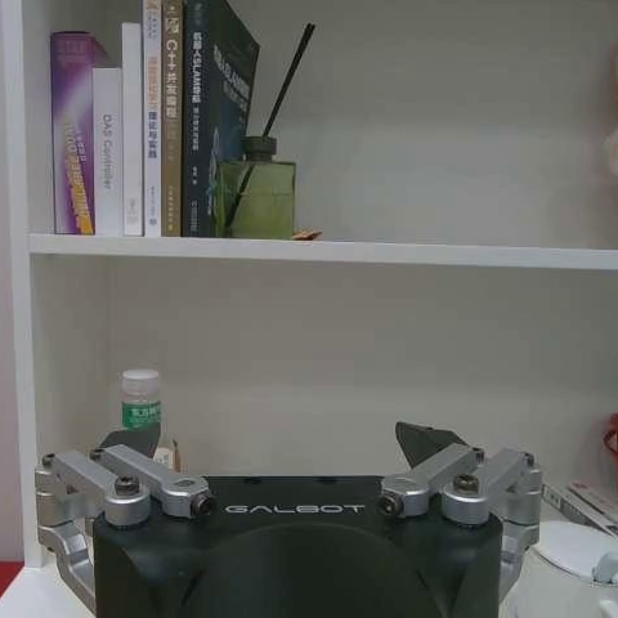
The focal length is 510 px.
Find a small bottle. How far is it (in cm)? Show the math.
Pixel: (140, 383)
Edges: (124, 425), (163, 416)
Size in pixels = √((163 − 124)² + (425 − 416)²) = 40 px
Real size ≈ 4.1 cm
Depth = focal length × real size ÷ size in pixels = 510 × 4.1 ÷ 40 = 52.3 cm
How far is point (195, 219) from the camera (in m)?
0.522
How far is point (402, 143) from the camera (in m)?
0.686
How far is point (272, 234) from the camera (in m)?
0.578
